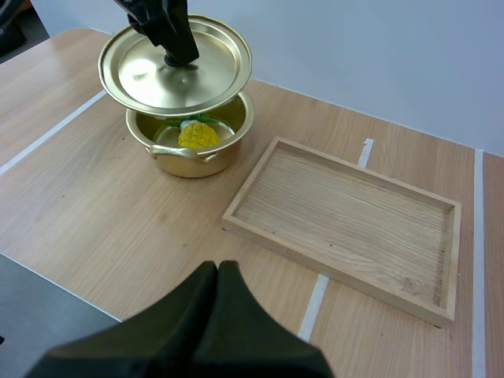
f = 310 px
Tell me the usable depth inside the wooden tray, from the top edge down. 16mm
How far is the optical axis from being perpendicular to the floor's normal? 53°
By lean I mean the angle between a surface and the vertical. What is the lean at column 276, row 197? 90°
